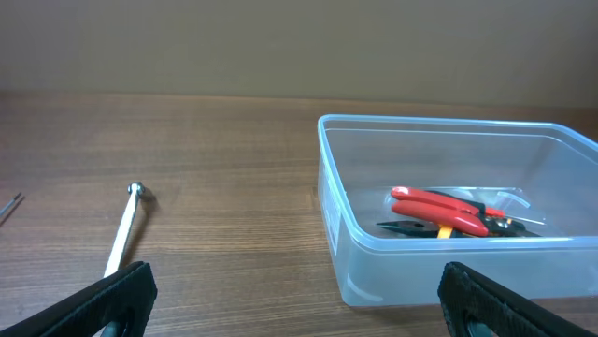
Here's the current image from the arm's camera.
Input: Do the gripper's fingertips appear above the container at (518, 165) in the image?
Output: No.
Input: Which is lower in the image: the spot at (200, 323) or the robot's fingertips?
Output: The spot at (200, 323) is lower in the image.
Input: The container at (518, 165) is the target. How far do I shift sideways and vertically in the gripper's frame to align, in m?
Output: To center the container at (518, 165) on the tool axis, the gripper moves 0.285m right and 0.096m down.
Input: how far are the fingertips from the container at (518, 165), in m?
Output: Right now, the container is 0.414m from the gripper tips.
